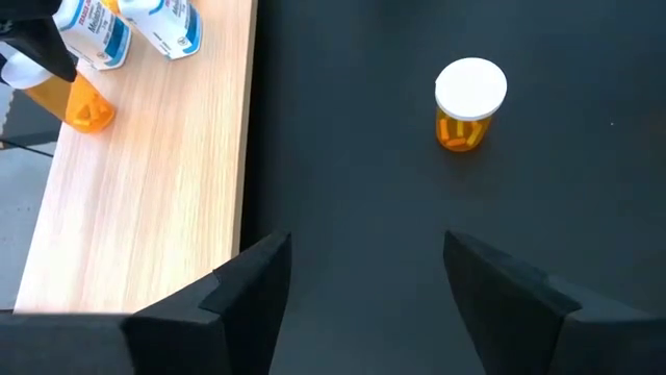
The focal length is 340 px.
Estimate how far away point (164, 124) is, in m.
0.297
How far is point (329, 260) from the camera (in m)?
0.278
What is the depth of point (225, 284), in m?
0.069
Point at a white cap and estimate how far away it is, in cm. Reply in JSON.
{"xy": [470, 83], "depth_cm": 22.4}
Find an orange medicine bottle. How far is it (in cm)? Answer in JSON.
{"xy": [73, 100], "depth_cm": 28.2}
